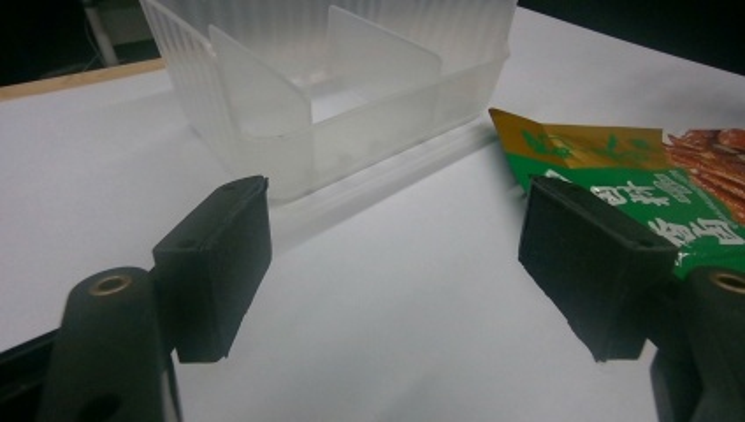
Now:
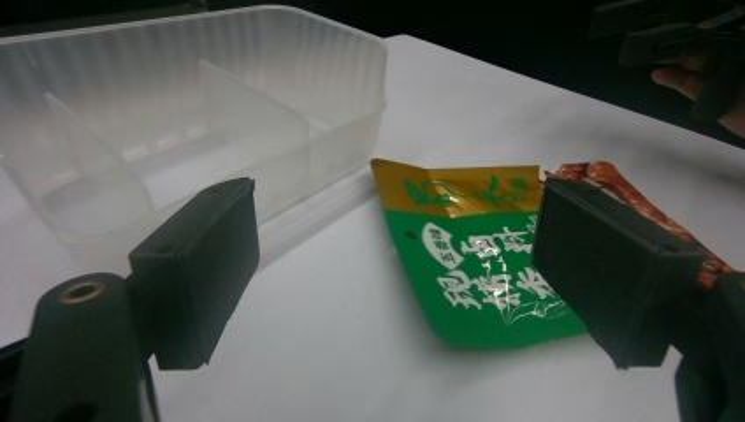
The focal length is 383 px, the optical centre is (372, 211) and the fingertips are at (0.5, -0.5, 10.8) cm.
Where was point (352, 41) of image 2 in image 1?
out of view
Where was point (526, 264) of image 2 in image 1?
[655, 215]
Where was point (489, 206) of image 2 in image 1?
[610, 161]
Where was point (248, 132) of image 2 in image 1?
[371, 75]
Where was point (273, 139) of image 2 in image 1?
[397, 81]
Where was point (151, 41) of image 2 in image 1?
out of view
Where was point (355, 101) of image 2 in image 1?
[474, 50]
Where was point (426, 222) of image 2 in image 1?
[546, 169]
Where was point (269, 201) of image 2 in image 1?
[394, 136]
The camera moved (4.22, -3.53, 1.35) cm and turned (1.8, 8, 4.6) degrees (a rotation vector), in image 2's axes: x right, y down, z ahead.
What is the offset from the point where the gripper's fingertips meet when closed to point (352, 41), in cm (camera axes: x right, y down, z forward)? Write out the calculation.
Match in image 1: out of view, so can't triangulate
Depth by eye: about 29.7 cm
Right of the camera = (x - centre x) * depth / focal length = (352 - 372) * 29.7 / 383 = -1.6 cm
Down from the camera = (y - centre y) * depth / focal length = (41 - 211) * 29.7 / 383 = -13.2 cm
Offset = (right, down, depth) - fingertips = (-1.6, -13.2, 29.7) - (0.5, -0.5, 10.8) = (-2.1, -12.7, 18.9) cm
Between the fingers? no
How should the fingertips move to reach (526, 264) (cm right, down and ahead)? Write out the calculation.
Match in image 1: (655, 215)
Lens distortion: small
Corrected for the turn = (655, 215) rotated by (-1.8, -8, -4.6) degrees = (580, 207)
Disparity in y = 207 - 264 = -57 px
Pixels from centre = 207 - 211 = -4 px
Depth = (focal length * move down - pixels from centre * move ahead) / disparity = (383 * (-3.53) - (-4) * 1.35) / (-57) = (-1351.99 - (-5.4)) / (-57) = -1346.59 / (-57) = 23.6 cm
Right of the camera = (x - centre x) * depth / focal length = (526 - 372) * 23.6 / 383 = 9.5 cm
Down from the camera = (y - centre y) * depth / focal length = (264 - 211) * 23.6 / 383 = 3.3 cm
Offset = (right, down, depth) - fingertips = (9.5, 3.3, 23.6) - (0.5, -0.5, 10.8) = (9.0, 3.8, 12.8) cm
Between the fingers? no
